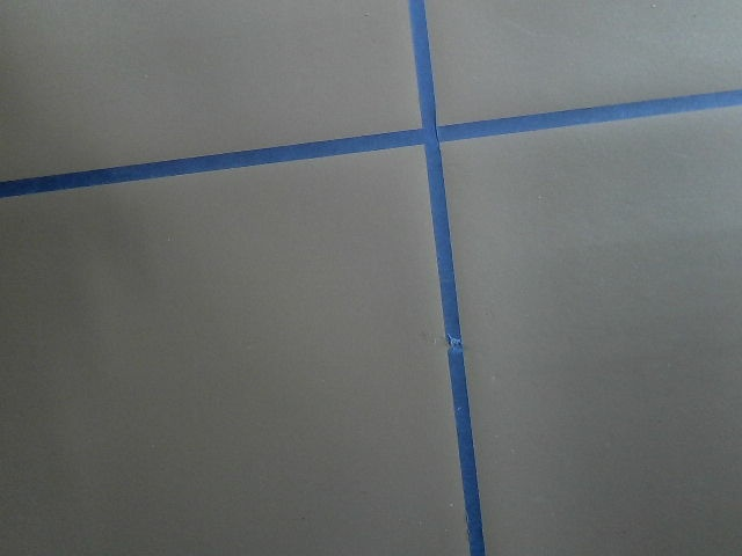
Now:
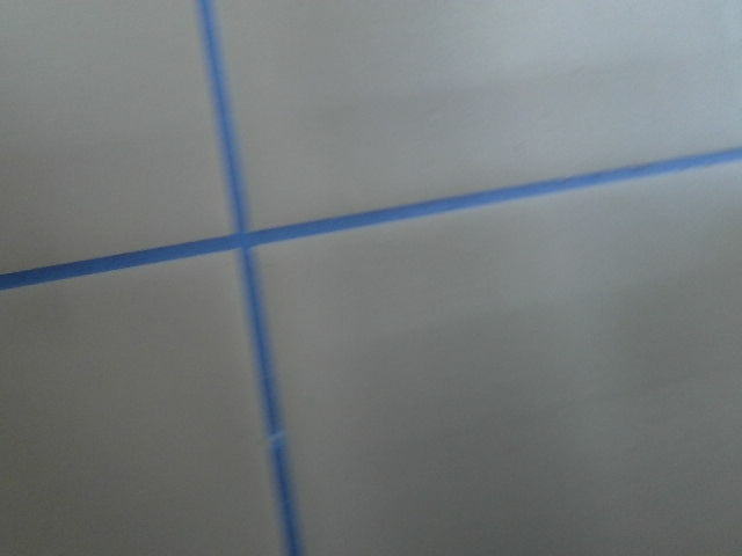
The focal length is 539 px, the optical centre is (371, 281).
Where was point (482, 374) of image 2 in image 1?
[680, 293]
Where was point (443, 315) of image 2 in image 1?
[642, 226]
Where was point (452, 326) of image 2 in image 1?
[651, 238]
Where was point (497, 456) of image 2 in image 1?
[688, 382]
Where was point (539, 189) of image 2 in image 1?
out of view
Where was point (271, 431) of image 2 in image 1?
[449, 336]
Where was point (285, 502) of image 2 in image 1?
[460, 407]
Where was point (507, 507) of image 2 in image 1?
[693, 436]
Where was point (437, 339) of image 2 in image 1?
[633, 252]
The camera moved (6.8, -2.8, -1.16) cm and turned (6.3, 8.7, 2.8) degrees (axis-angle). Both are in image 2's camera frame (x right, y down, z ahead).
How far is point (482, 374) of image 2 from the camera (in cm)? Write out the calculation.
Match in image 1: (680, 293)
Lens distortion: small
Without the rotation = (680, 293) rotated by (-6.3, -8.7, -2.8) degrees = (582, 338)
Parallax in x = 582 - 482 = 100 px
Pixels from centre = 582 - 371 = 211 px
Depth = (focal length × move right - pixels from centre × move ahead) / parallax = (539 × 6.8 - 211 × (-1.16)) / 100 = (3665.2 - (-244.76)) / 100 = 3909.96 / 100 = 39.1 cm
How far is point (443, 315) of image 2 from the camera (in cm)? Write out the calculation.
Match in image 1: (642, 226)
Lens distortion: small
Without the rotation = (642, 226) rotated by (-6.3, -8.7, -2.8) degrees = (543, 277)
Parallax in x = 543 - 443 = 100 px
Pixels from centre = 543 - 371 = 172 px
Depth = (focal length × move right - pixels from centre × move ahead) / parallax = (539 × 6.8 - 172 × (-1.16)) / 100 = (3665.2 - (-199.52)) / 100 = 3864.72 / 100 = 38.6 cm
